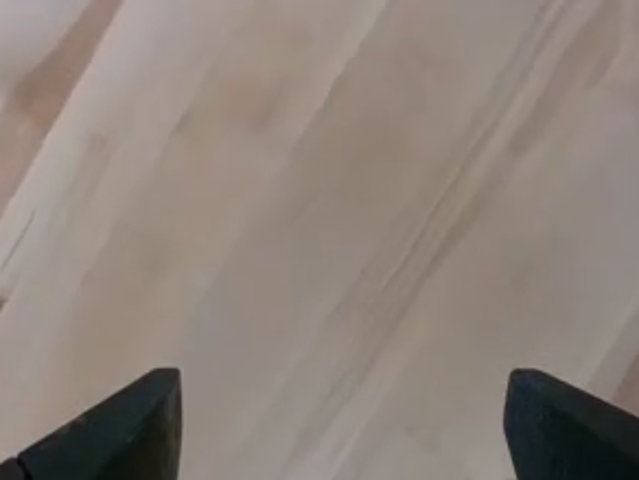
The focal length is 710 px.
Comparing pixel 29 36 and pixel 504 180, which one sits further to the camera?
pixel 29 36

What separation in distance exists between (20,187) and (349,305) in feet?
0.46

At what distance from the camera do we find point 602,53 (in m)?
0.25

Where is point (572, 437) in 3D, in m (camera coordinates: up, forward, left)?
(-0.024, 0.086, -0.031)

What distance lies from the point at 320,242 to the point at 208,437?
0.09m

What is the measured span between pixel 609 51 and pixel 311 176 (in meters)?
0.11

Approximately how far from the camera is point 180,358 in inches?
10.93

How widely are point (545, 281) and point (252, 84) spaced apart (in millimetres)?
130

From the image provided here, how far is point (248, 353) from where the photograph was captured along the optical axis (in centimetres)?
27.4

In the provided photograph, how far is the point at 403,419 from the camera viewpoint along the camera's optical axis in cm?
26.6

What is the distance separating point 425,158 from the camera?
10.34 inches

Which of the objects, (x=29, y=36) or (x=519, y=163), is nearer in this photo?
(x=519, y=163)

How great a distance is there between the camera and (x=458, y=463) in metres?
0.26

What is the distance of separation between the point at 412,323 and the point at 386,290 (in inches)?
0.61

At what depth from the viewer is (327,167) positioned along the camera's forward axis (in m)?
0.27

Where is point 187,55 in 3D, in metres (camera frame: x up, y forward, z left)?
(0.070, 0.274, 0.051)

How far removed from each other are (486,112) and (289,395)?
0.13 meters

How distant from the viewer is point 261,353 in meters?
0.27

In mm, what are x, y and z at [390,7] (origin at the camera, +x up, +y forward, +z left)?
(84, 263, -25)

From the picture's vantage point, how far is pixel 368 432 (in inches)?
10.54
